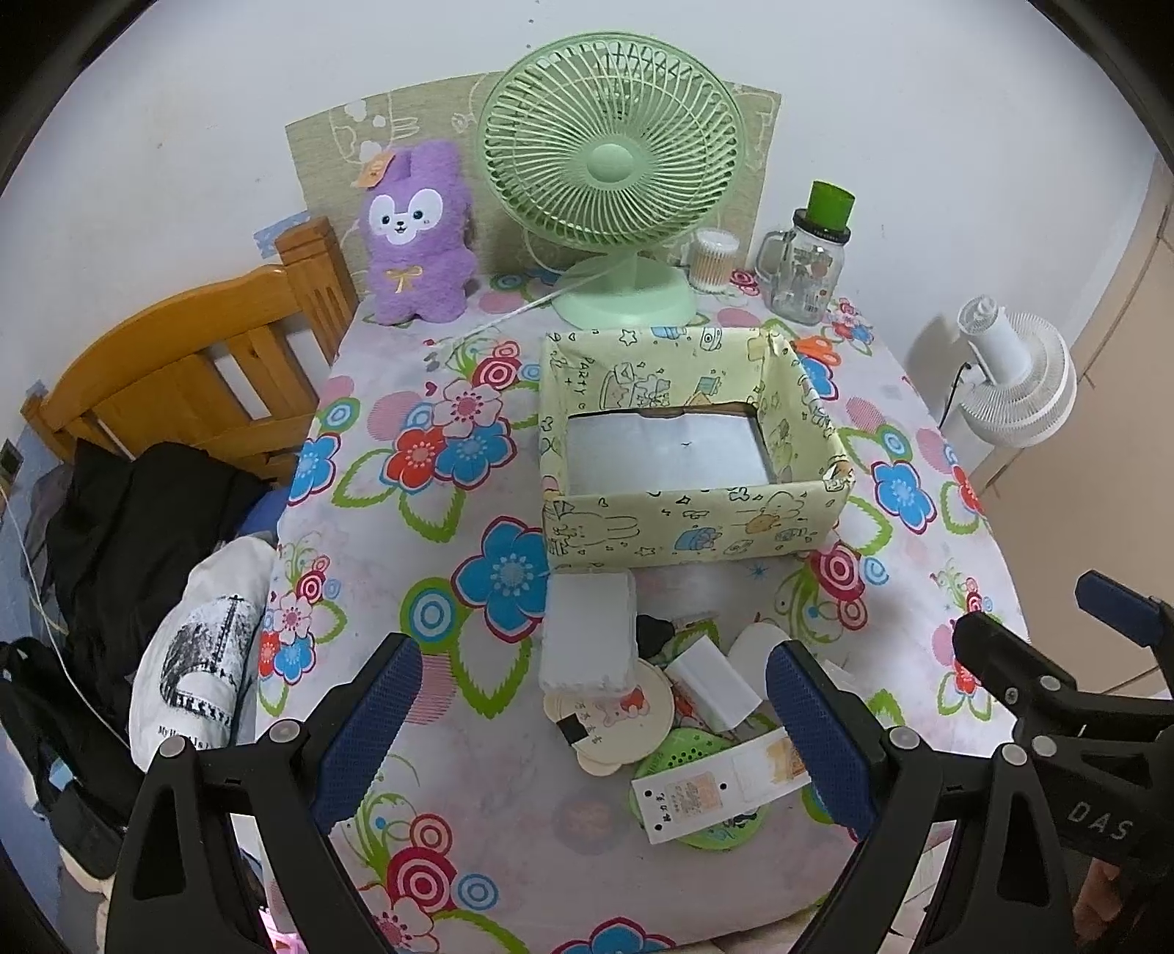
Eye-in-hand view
Estimate the white box's real width, not how big it looks in the image. Answer in cm.

5.7 cm

